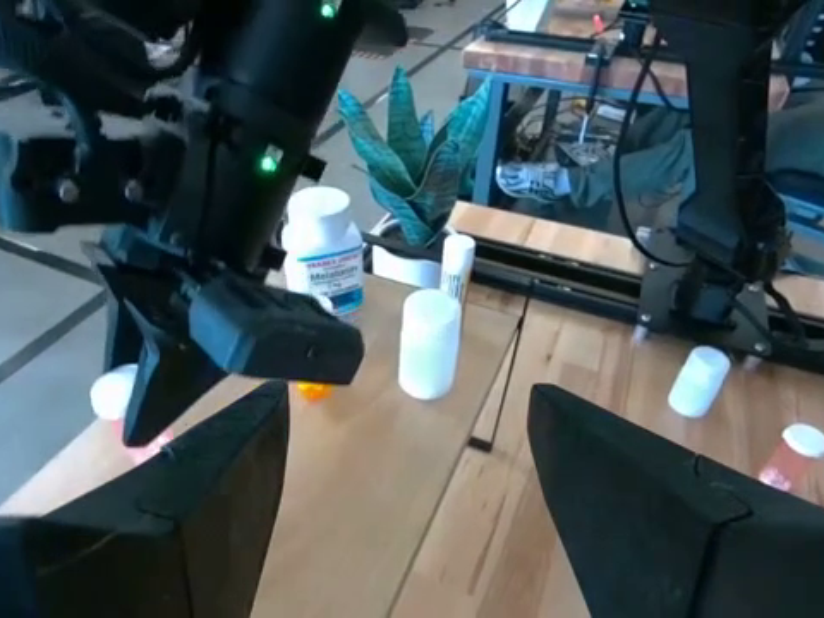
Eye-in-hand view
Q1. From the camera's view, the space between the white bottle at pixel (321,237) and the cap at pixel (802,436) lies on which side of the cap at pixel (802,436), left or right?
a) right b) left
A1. b

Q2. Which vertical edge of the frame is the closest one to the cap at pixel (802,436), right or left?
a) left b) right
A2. b

